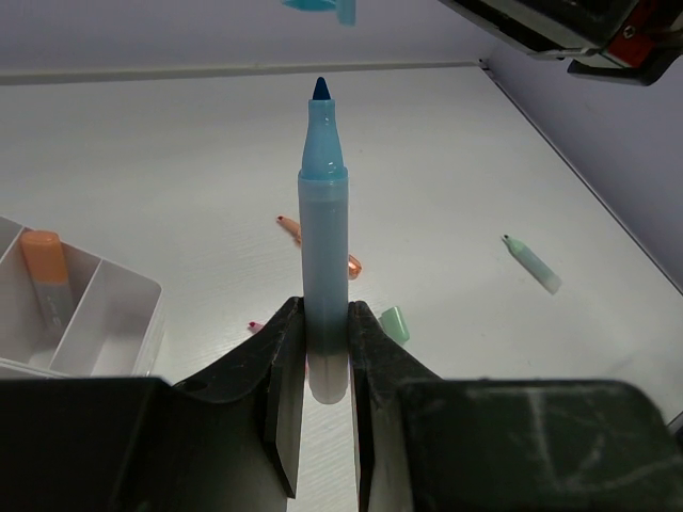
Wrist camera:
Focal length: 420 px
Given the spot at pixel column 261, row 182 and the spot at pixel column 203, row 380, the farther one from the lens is the spot at pixel column 261, row 182.
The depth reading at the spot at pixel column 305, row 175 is 110 mm.
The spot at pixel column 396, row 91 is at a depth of 736 mm.
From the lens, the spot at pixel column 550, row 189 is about 724 mm away.
